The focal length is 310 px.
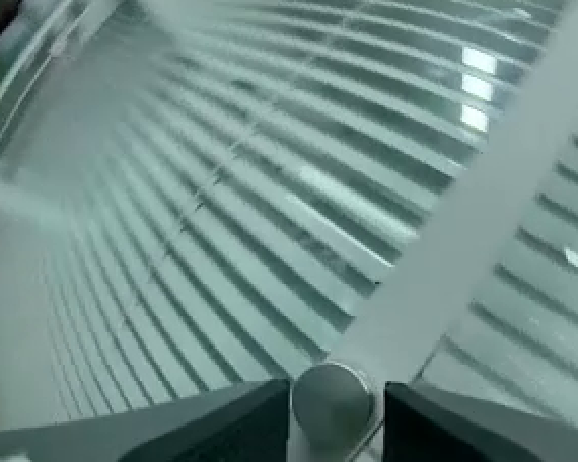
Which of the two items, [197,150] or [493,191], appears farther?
[197,150]

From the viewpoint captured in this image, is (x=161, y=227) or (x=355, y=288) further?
(x=161, y=227)

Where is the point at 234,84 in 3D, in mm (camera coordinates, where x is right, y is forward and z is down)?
(-53, 270, -134)

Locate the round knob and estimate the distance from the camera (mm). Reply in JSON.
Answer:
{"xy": [333, 408], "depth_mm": 101}

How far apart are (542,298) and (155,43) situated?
0.524 m

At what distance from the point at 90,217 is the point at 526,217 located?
0.392 meters

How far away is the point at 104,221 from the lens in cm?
30.4

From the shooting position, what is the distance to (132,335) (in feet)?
0.759

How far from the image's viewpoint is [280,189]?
20.1cm

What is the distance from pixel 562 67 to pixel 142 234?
1.092 feet

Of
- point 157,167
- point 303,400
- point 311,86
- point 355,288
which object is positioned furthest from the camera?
point 157,167

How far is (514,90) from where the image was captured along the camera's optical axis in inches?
5.52

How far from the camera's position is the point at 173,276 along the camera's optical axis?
0.743 feet

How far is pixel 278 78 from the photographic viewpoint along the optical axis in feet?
0.791

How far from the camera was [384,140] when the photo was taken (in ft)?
0.570

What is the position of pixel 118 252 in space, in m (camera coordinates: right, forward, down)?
(-0.159, 0.274, 0.019)

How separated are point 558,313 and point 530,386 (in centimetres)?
3.6

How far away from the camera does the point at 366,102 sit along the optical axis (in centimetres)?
18.9
